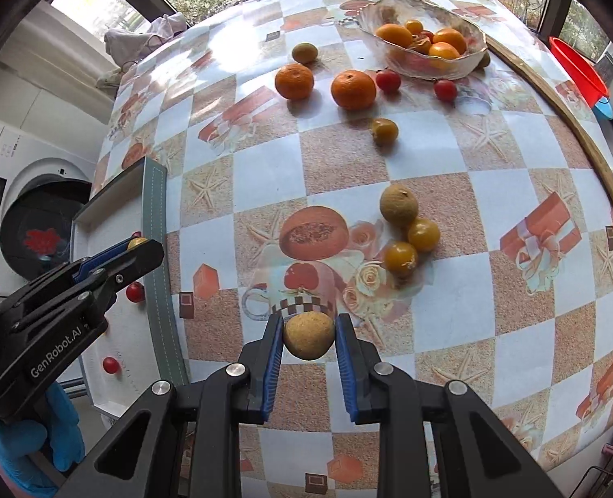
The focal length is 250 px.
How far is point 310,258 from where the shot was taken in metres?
0.184

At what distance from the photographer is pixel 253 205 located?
0.672 feet

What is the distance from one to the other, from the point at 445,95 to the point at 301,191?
156 mm

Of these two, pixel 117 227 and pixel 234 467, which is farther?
pixel 117 227

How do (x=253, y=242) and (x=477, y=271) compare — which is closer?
(x=477, y=271)

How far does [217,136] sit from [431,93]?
216 millimetres

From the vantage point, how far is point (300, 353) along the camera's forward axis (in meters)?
0.104

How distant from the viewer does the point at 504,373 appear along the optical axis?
0.127 m

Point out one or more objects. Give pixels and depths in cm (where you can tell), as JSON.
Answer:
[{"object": "tan longan", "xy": [308, 334], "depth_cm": 10.5}, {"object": "kiwi", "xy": [304, 53], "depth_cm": 20.1}, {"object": "wooden strip", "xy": [570, 118]}]

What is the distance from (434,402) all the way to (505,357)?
0.135 meters

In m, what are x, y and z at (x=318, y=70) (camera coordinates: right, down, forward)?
(0.012, -0.187, 0.212)

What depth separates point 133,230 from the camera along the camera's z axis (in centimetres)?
24.5

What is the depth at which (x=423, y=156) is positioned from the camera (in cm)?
17.1

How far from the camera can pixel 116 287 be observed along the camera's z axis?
10.9cm

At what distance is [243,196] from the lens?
0.686 feet

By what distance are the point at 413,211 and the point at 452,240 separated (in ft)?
0.133

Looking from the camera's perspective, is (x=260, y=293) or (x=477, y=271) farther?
(x=260, y=293)

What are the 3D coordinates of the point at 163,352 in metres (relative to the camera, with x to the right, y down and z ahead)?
(-0.127, 0.090, 0.181)
